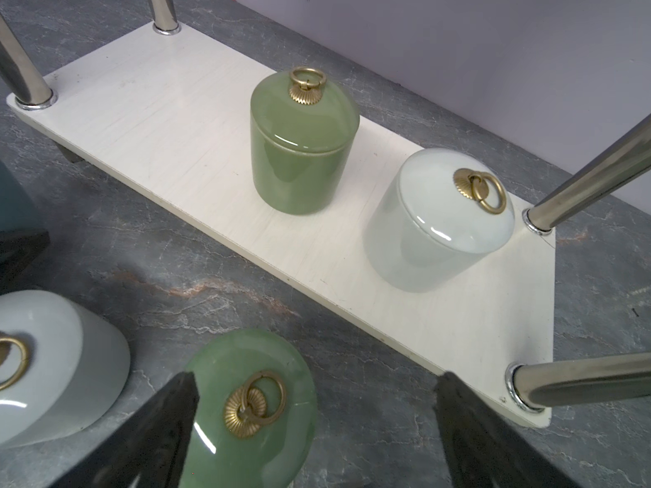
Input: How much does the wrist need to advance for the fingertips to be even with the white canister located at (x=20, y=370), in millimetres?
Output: 32 mm.
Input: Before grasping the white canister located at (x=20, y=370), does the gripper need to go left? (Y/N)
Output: Y.
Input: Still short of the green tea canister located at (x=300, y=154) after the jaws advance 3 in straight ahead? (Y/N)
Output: Y.
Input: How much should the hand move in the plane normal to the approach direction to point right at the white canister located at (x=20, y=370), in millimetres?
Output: 146 mm left, 31 mm down.
